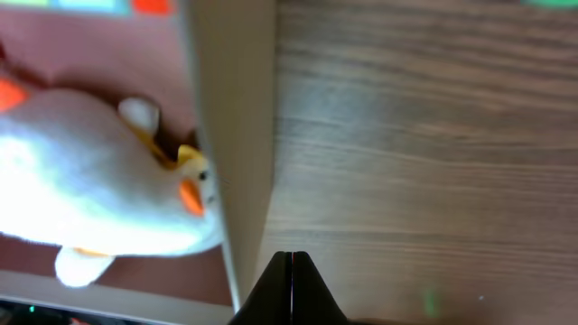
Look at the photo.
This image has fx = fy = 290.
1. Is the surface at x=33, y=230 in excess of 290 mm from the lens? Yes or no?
no
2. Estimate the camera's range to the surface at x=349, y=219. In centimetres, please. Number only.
22
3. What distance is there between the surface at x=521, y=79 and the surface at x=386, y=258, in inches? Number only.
7
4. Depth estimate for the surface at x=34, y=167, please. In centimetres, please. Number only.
12
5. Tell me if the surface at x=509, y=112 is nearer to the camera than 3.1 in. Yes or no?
no
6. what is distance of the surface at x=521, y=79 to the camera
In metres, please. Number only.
0.13
